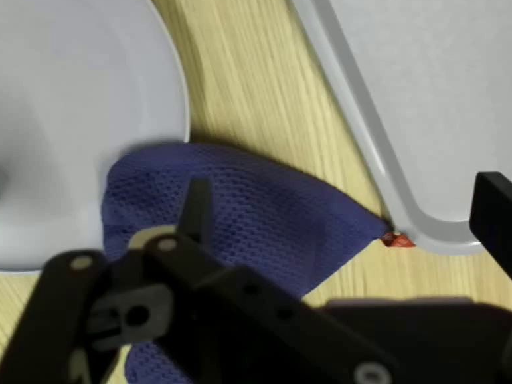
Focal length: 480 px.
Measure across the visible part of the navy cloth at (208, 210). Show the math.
Actual span ≈ 19.8 cm
Edges: (105, 190), (369, 242)
Span in the image = √((369 − 105)² + (242 − 190)²) = 269 px
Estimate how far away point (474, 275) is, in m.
0.40
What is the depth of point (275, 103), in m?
0.32
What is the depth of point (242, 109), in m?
0.32
